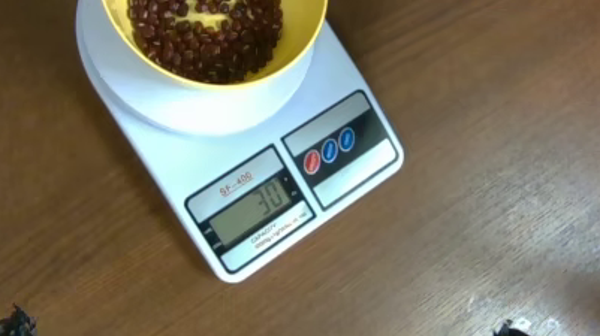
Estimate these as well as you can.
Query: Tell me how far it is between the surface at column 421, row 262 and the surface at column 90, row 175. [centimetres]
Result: 23.4
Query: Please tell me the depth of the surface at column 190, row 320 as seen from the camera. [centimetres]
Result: 30.3
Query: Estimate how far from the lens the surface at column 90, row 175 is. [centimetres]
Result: 29.8
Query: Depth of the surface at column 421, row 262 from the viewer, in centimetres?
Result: 35.2
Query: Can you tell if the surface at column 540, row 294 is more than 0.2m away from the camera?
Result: Yep.
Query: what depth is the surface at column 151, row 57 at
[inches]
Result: 10.8
